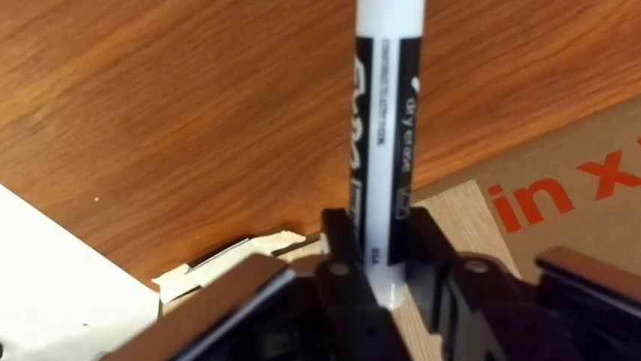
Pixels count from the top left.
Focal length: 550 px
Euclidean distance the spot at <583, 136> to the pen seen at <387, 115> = 7 inches.
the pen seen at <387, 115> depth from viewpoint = 5 inches.
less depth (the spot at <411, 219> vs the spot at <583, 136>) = The spot at <411, 219>.
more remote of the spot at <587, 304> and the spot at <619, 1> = The spot at <619, 1>.
